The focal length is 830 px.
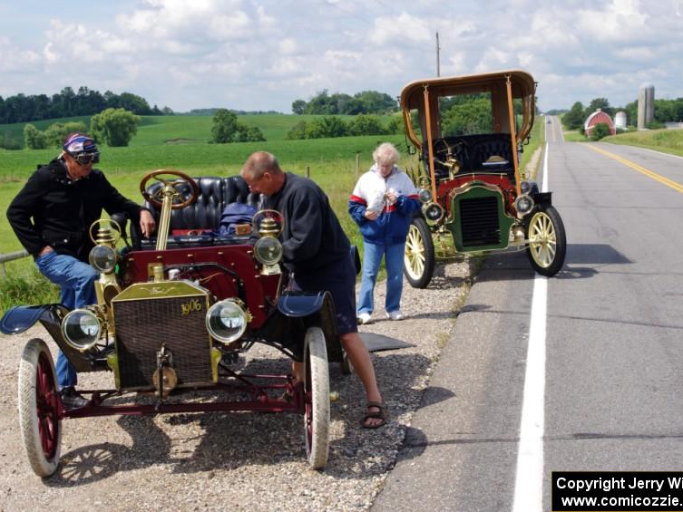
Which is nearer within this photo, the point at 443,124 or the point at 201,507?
the point at 201,507

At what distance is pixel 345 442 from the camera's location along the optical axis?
5.21 m

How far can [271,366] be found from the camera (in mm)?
6968

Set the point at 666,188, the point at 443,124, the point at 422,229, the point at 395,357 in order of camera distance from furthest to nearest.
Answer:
1. the point at 666,188
2. the point at 443,124
3. the point at 422,229
4. the point at 395,357

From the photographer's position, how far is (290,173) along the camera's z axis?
19.0 feet

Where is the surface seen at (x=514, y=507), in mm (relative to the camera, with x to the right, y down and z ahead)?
(873, 1266, 4200)

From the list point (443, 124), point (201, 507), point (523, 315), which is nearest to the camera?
point (201, 507)

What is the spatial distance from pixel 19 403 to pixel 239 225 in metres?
2.30

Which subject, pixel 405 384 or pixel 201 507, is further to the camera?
pixel 405 384

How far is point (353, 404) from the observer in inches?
233

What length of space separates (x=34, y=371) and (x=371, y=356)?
3.00 m

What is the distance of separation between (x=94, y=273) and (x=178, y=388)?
52.6 inches

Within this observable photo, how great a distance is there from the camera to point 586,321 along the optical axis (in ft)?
26.1

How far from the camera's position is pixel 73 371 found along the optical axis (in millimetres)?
5830

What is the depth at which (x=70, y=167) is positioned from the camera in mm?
6021

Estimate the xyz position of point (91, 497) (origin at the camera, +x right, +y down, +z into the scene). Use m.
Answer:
(-1.38, 1.33, 4.56)

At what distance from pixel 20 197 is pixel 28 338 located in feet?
8.90

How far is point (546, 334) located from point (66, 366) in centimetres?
414

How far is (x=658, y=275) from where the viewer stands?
10.1 metres

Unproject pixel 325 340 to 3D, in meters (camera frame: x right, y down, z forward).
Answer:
(-0.10, 0.52, 5.17)

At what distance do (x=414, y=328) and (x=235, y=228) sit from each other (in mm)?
2312

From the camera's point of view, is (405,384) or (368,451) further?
(405,384)

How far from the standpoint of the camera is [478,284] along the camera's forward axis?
395 inches
